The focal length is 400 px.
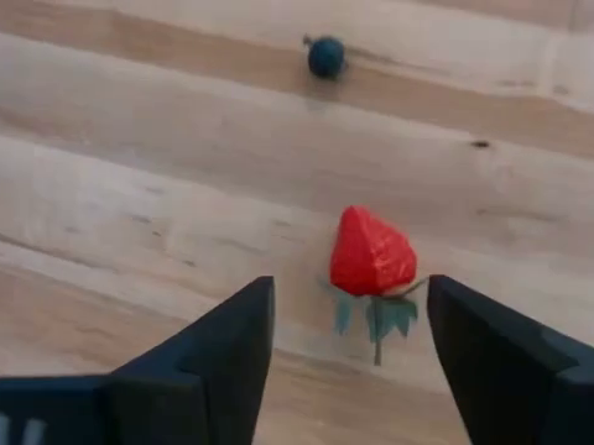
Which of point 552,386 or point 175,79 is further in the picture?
point 175,79

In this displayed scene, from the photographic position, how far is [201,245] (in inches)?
6.78

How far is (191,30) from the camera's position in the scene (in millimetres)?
170

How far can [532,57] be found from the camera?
5.84 inches

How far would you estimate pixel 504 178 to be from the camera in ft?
0.496

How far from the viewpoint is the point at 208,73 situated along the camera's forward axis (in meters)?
0.170

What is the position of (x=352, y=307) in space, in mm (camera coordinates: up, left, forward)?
(-34, -23, 163)

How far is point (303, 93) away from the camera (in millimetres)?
163

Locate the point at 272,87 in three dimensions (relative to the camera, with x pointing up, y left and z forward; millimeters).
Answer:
(55, 10, 165)

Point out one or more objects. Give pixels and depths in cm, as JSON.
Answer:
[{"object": "small blue berry", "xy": [326, 56], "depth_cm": 15.2}, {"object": "red strawberry", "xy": [373, 252], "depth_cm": 13.5}]

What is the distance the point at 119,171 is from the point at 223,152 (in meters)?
0.047

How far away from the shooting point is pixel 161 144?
0.174 meters

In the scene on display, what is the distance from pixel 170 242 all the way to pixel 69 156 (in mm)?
59

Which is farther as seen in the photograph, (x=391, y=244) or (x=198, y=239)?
(x=198, y=239)

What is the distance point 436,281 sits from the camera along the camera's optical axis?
98 mm

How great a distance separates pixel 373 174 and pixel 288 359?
0.274 ft

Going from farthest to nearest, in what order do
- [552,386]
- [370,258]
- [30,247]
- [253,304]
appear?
1. [30,247]
2. [370,258]
3. [253,304]
4. [552,386]

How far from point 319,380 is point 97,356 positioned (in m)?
0.100
